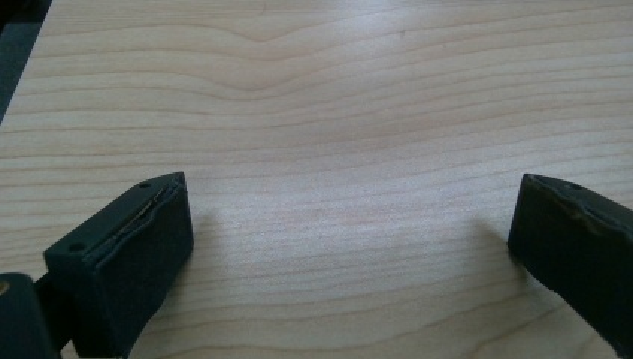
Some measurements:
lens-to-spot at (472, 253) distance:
12.9 centimetres
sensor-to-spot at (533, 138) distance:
15.3 centimetres
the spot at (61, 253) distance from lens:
5.9 centimetres
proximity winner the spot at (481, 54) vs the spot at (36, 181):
The spot at (36, 181)
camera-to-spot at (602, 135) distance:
15.3 centimetres
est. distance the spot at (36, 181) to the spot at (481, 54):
23.1 centimetres
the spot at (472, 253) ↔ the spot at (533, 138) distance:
6.8 centimetres
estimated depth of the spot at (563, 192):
8.1 centimetres
